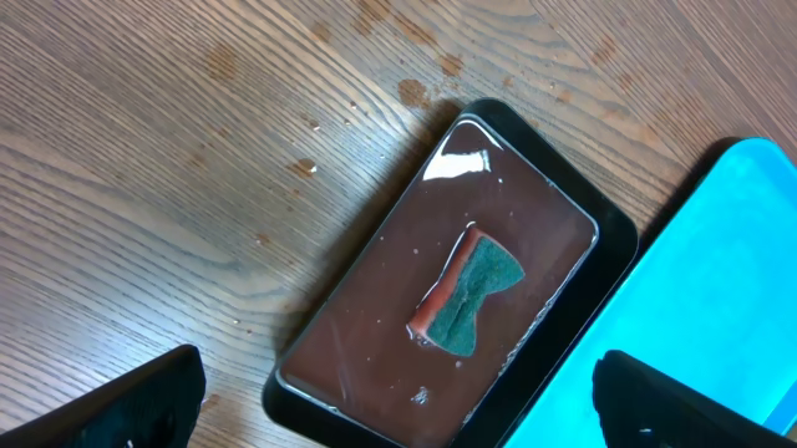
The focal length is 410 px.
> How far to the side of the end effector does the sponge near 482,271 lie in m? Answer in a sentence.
Centering the tool tip on the sponge near 482,271 calls for a sideways translation of 0.063 m right.
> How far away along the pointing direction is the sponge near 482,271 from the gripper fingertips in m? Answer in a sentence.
Moving straight along its axis, the tool tip reaches the level of the sponge near 482,271 after 0.189 m.
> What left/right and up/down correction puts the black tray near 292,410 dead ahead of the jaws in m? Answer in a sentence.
Getting the TCP in line with the black tray near 292,410 takes 0.082 m left and 0.188 m down.
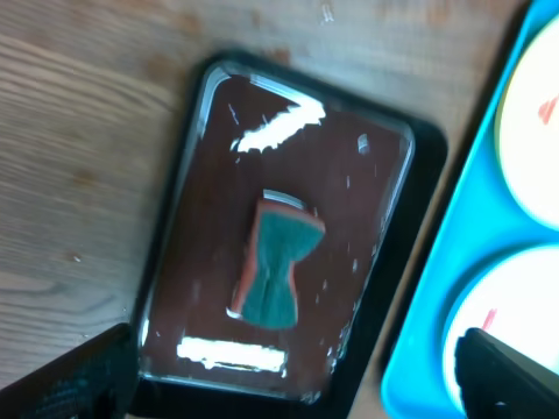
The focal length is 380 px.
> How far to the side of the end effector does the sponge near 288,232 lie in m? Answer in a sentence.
Centering the tool tip on the sponge near 288,232 calls for a sideways translation of 0.007 m left.
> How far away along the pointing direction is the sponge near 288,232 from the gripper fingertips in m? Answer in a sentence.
Moving straight along its axis, the tool tip reaches the level of the sponge near 288,232 after 0.176 m.
